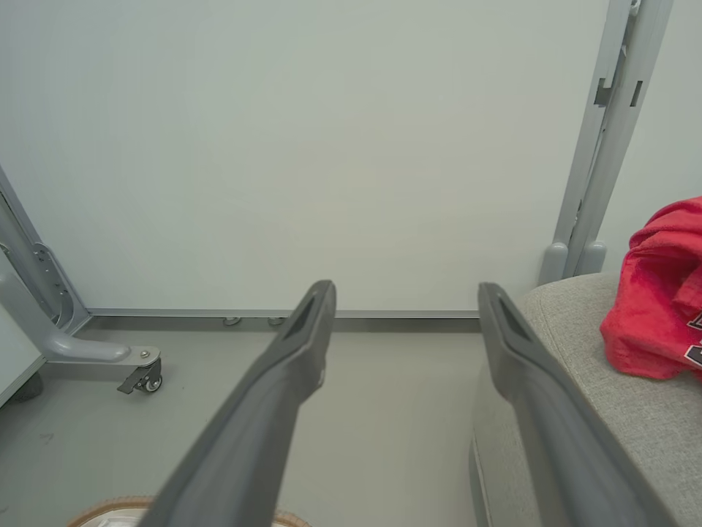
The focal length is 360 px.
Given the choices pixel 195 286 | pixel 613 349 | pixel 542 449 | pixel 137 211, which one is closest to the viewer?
pixel 542 449

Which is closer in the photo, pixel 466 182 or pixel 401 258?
pixel 466 182

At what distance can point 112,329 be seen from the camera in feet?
2.89

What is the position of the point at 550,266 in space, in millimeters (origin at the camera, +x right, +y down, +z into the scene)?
(364, 6, 613)

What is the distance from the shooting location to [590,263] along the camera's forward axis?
0.60 meters

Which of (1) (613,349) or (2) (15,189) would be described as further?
(2) (15,189)

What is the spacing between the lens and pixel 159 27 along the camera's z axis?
50.6cm

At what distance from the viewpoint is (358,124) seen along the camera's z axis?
1.783 feet

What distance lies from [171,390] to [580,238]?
80.8 centimetres

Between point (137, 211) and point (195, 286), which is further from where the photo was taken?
point (195, 286)

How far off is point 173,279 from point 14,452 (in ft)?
1.24

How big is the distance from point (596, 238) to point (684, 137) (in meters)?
0.20

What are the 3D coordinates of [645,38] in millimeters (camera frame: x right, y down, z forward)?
(403, -311, 431)

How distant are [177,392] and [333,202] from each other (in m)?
0.47

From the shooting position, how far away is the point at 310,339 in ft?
0.29

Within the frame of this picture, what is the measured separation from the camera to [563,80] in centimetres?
47.3

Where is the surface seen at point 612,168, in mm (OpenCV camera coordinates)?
(418, -153, 522)

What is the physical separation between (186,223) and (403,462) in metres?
0.55

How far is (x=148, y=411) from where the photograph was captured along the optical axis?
0.68 m

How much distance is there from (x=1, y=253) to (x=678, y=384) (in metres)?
0.90

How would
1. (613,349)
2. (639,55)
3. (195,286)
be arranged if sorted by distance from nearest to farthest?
(613,349) < (639,55) < (195,286)

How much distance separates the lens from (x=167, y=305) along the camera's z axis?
0.79 meters

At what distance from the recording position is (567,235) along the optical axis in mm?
592
